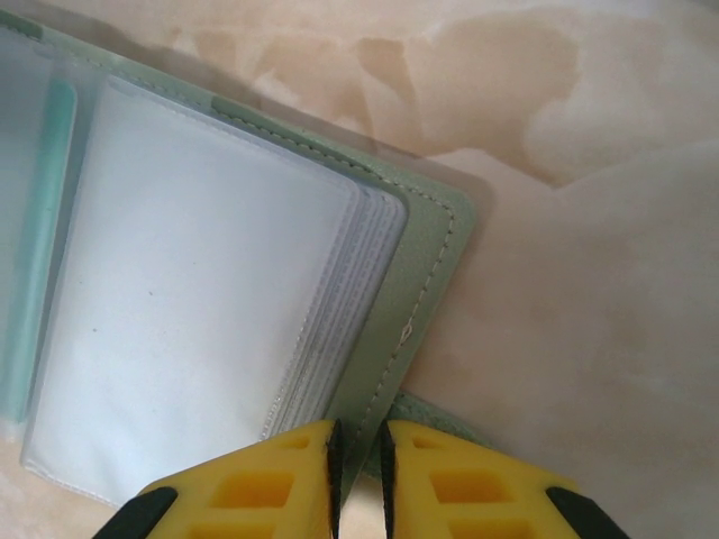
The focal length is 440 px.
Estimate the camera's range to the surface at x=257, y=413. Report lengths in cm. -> 9.7 cm
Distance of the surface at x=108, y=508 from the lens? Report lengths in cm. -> 12.1 cm
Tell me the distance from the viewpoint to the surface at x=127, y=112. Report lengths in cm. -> 9.4 cm
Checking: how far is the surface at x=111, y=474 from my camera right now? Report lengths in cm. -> 11.0 cm
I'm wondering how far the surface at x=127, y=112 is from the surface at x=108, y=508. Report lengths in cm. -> 10.5 cm
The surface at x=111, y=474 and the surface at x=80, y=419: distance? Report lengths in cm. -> 1.6 cm
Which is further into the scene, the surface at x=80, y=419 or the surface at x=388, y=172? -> the surface at x=80, y=419
